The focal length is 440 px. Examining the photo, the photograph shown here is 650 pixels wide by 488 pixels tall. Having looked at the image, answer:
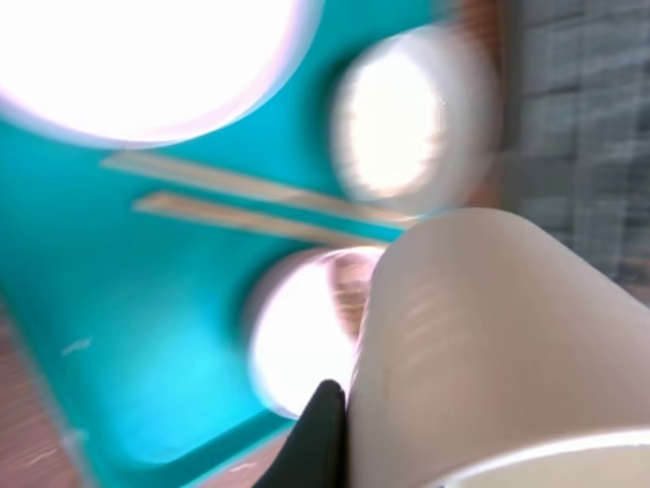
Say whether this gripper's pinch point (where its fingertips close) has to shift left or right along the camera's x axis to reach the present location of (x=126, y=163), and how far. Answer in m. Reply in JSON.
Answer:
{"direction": "left", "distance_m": 0.107}

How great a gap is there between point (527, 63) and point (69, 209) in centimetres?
34.7

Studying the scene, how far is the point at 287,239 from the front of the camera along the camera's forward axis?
0.969 feet

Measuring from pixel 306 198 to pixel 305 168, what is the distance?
0.76 inches

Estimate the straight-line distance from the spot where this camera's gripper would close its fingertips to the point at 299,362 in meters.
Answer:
0.229

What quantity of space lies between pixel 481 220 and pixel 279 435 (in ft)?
0.867

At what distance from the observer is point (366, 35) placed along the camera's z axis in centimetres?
28.8

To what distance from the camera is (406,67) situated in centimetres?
30.1

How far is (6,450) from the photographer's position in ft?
0.795

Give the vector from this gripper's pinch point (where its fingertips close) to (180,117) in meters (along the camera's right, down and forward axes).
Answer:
(-0.080, -0.100, 0.140)

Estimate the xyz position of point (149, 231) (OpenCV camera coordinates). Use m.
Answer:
(-0.097, -0.007, 0.249)

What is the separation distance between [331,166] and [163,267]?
0.124 m

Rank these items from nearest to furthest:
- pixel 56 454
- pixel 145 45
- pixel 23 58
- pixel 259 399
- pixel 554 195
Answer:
1. pixel 23 58
2. pixel 145 45
3. pixel 56 454
4. pixel 259 399
5. pixel 554 195

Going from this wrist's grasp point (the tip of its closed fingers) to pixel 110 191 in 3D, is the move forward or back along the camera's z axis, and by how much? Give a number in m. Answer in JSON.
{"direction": "forward", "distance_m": 0.139}

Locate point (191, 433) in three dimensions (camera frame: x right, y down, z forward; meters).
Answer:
(-0.088, 0.125, 0.296)

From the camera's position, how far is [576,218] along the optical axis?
0.405 metres

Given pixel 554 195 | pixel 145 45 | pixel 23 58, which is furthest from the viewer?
pixel 554 195

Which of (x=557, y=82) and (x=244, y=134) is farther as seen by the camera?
(x=557, y=82)

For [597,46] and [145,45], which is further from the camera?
[597,46]

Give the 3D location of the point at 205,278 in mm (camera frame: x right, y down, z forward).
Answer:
(-73, 21, 273)

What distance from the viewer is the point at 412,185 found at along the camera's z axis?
12.48 inches

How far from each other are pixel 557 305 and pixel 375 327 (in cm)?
3.5

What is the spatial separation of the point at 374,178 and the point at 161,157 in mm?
134

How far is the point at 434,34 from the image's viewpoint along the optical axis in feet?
1.036

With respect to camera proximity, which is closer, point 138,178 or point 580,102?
point 138,178

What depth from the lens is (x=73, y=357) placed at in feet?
0.798

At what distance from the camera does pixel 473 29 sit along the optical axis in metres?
0.339
